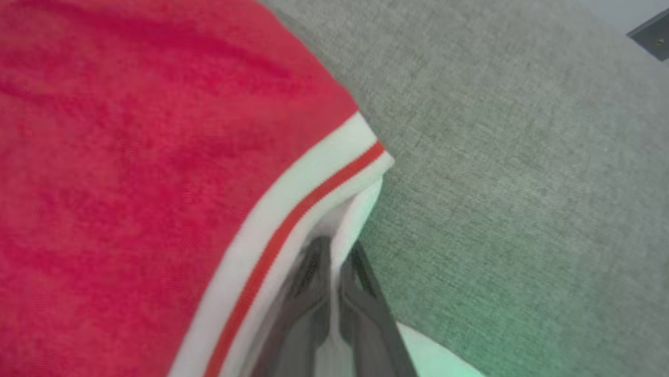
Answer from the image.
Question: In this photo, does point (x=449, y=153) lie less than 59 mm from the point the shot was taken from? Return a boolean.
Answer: false

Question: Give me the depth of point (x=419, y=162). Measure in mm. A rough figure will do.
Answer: roughly 111 mm

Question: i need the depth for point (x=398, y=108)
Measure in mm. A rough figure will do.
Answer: roughly 111 mm

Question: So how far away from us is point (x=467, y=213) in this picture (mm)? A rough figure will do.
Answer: roughly 112 mm

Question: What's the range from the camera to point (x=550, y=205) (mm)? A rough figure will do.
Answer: roughly 114 mm

